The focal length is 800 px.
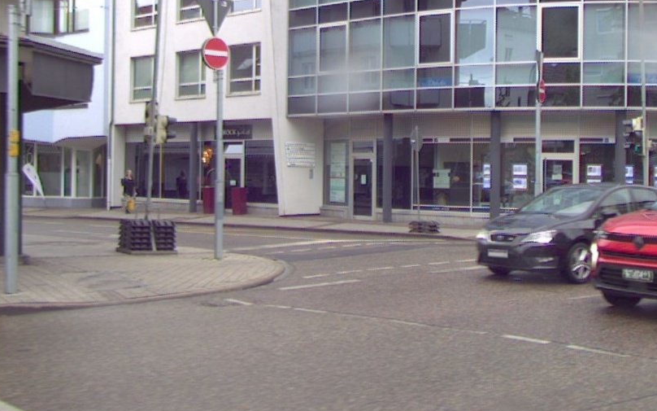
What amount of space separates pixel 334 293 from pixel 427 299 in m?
1.29

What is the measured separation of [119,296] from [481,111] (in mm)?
17626

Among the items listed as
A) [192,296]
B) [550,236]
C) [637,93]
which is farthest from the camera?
[637,93]

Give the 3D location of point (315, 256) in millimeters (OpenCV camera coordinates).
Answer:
(-272, 952, 15740)

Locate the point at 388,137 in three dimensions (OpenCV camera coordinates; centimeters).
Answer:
(235, -262, 3185)

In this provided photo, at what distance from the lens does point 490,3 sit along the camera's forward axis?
80.4 ft

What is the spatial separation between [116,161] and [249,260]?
22.6m

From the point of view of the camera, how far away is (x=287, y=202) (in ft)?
95.6

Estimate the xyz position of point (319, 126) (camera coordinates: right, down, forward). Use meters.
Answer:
(-0.38, -2.83, 29.74)

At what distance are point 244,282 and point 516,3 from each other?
52.2ft

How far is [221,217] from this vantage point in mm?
27551

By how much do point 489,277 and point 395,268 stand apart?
1732 millimetres

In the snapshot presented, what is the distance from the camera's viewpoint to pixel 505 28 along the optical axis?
24542mm

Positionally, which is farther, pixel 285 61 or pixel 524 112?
pixel 285 61

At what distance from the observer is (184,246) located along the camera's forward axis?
16.9 m

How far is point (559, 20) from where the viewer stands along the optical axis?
2776cm

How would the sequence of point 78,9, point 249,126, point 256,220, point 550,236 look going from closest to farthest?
point 550,236 < point 256,220 < point 249,126 < point 78,9

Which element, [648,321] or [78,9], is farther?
[78,9]

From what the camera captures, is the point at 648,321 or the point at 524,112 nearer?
the point at 648,321

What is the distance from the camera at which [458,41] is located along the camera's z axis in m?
25.1

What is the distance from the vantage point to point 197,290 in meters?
11.1

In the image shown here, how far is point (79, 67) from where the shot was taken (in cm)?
1222

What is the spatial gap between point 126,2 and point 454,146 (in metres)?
15.9
